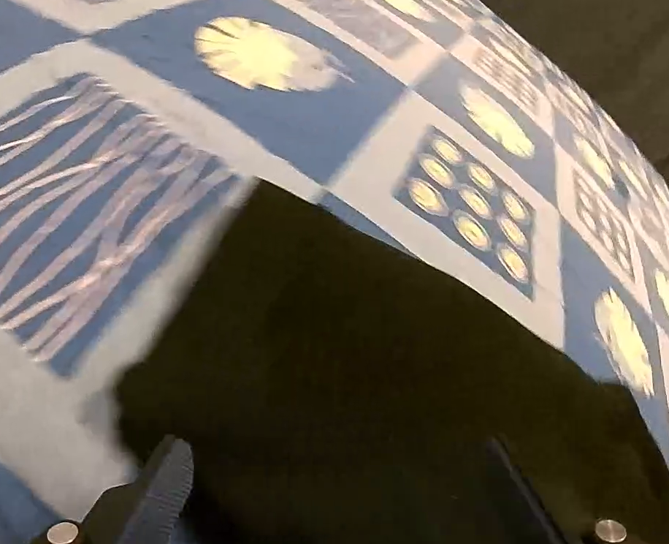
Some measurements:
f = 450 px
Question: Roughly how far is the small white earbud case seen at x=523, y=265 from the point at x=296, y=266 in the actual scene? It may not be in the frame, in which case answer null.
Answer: null

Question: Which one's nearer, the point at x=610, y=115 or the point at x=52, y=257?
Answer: It's the point at x=52, y=257.

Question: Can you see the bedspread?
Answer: yes

